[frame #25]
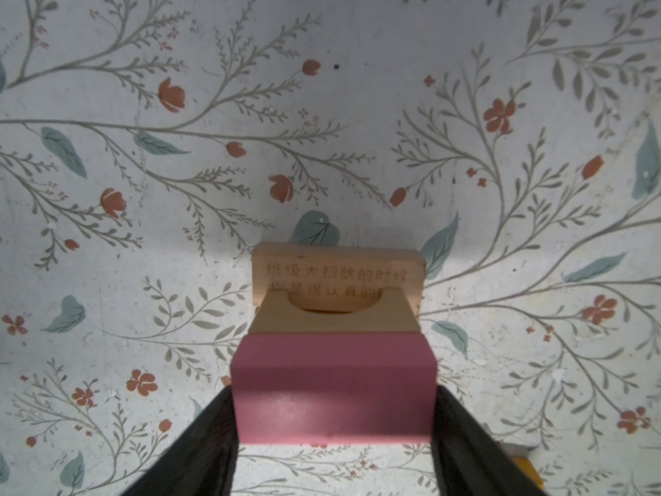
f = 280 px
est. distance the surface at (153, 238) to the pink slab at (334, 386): 10.8 centimeters.
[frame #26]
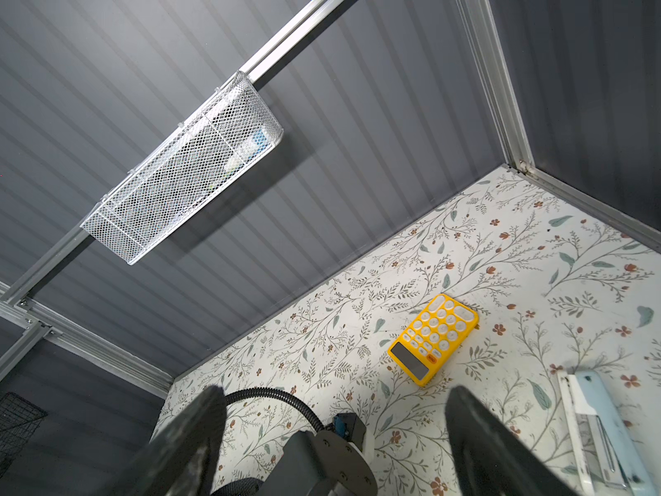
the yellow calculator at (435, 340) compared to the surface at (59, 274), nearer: The yellow calculator at (435, 340).
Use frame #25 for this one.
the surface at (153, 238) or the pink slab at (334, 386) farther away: The surface at (153, 238).
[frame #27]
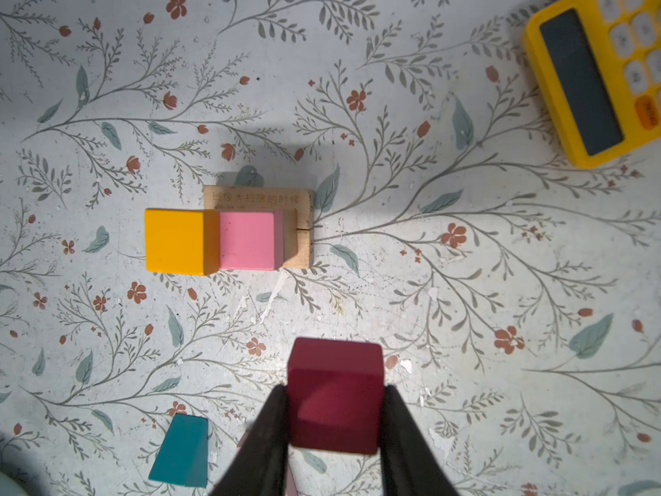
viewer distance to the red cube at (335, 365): 8.6 centimeters.
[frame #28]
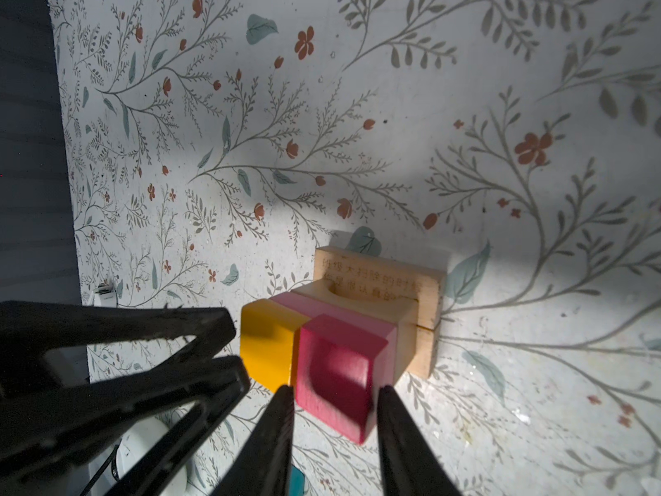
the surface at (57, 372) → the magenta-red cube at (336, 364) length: 10.0 centimeters.
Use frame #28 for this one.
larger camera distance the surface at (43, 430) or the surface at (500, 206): The surface at (500, 206).
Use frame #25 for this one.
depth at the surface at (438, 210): 12.5 centimeters.
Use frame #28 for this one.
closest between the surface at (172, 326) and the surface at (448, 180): The surface at (172, 326).
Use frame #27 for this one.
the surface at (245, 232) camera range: 14.3 centimeters.
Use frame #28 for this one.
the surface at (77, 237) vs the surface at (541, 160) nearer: The surface at (541, 160).
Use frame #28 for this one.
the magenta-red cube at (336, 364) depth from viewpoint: 9.4 centimeters.
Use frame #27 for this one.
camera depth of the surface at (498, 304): 18.5 centimeters.
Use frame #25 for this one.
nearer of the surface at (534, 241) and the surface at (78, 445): The surface at (534, 241).
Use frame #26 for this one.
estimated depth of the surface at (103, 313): 79.4 centimeters.
